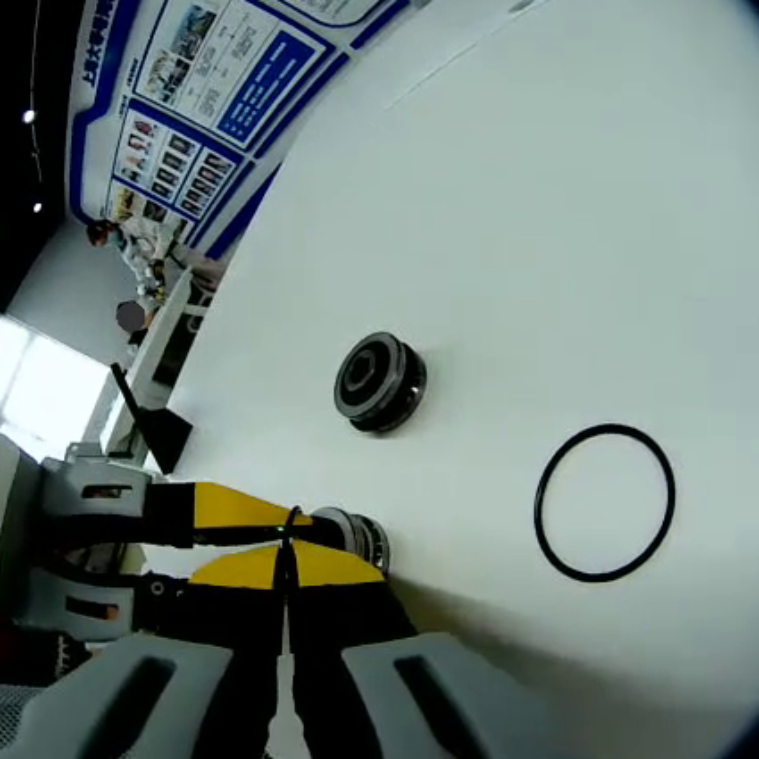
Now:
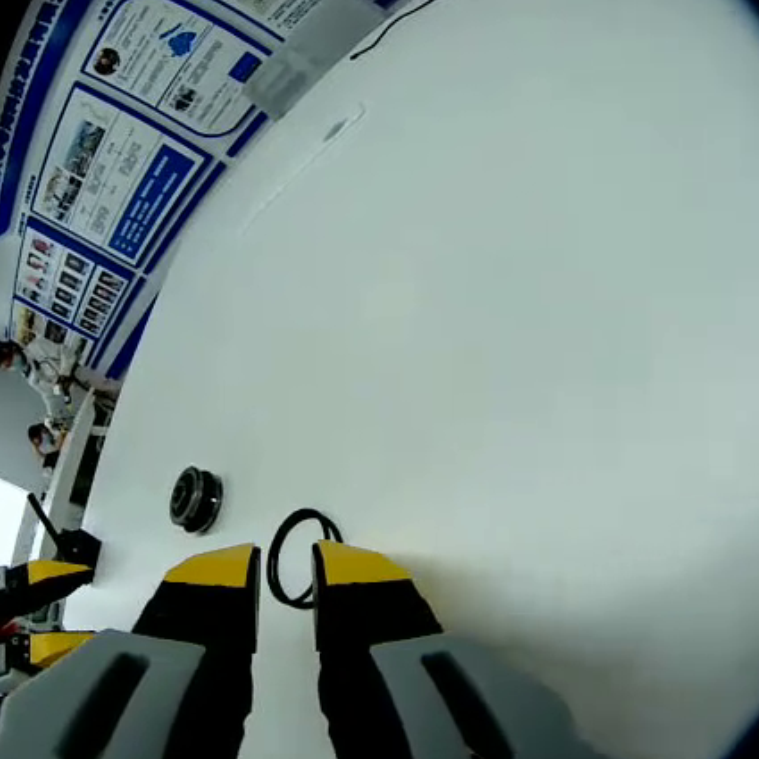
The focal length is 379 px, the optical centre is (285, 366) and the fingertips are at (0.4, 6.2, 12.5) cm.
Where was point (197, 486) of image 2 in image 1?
[396, 364]
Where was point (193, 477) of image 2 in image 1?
[390, 350]
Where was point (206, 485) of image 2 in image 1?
[408, 366]
